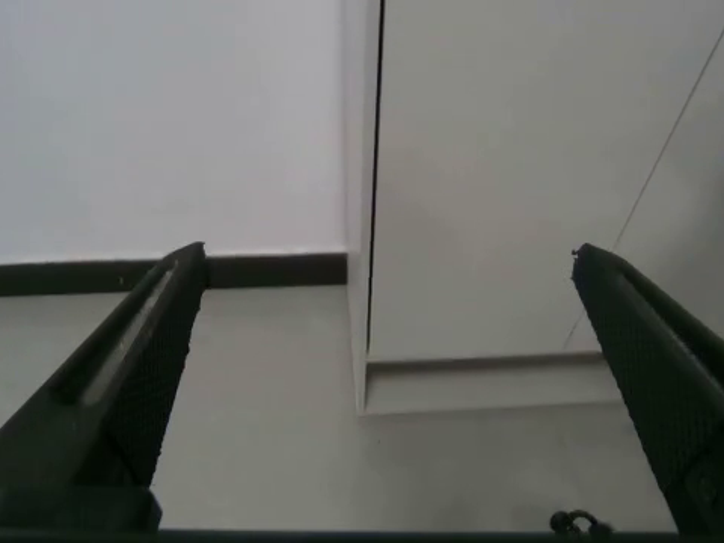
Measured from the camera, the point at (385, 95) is 33.2 cm away.
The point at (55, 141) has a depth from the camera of 59.1 cm.
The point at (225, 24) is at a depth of 52.5 cm.
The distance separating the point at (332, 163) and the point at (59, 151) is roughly 33.7 cm.
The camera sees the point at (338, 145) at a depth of 62.3 cm.
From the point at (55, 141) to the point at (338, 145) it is 34.5 cm.
